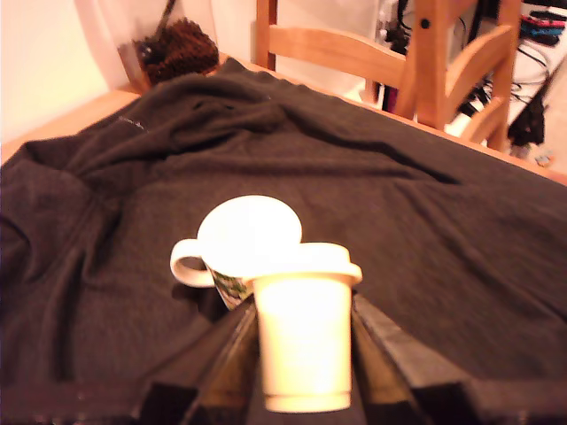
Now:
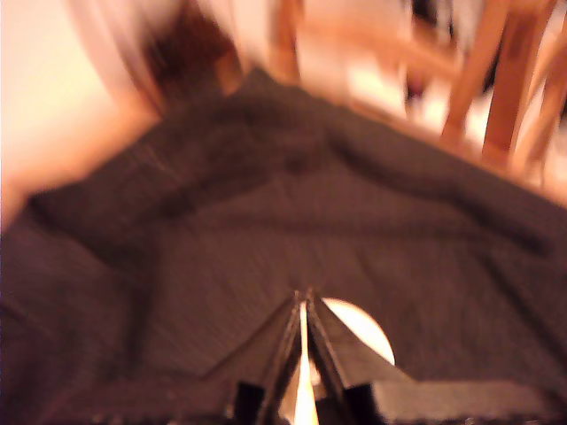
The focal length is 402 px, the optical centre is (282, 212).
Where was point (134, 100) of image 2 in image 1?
[126, 85]
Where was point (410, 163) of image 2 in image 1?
[352, 124]
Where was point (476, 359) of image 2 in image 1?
[388, 257]
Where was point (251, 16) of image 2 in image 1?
[230, 24]
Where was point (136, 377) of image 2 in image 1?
[104, 272]
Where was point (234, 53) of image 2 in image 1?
[211, 47]
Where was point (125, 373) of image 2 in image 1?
[94, 267]
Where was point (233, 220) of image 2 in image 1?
[198, 166]
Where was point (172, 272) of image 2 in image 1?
[142, 202]
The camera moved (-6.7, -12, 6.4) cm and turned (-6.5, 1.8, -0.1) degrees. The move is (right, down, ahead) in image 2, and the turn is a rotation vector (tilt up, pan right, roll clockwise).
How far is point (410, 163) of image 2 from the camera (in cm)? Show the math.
In image 1: (352, 124)
Lens distortion: small
Corrected for the turn = (352, 124) rotated by (6.5, -1.8, 0.1) degrees = (341, 75)
Shift in y = 75 - 163 = -88 px
Pixels from centre = 75 - 212 = -137 px
Depth = (focal length · move down - pixels from centre · move ahead) / shift = (402 · (-12) - (-137) · 6.4) / (-88) = (-4824 - (-876.8)) / (-88) = -3947.2 / (-88) = 44.9 cm
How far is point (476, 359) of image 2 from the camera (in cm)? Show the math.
In image 1: (388, 257)
Lens distortion: small
Corrected for the turn = (388, 257) rotated by (6.5, -1.8, 0.1) degrees = (374, 211)
Shift in y = 211 - 359 = -148 px
Pixels from centre = 211 - 212 = -1 px
Depth = (focal length · move down - pixels from centre · move ahead) / shift = (402 · (-12) - (-1) · 6.4) / (-148) = (-4824 - (-6.4)) / (-148) = -4817.6 / (-148) = 32.6 cm
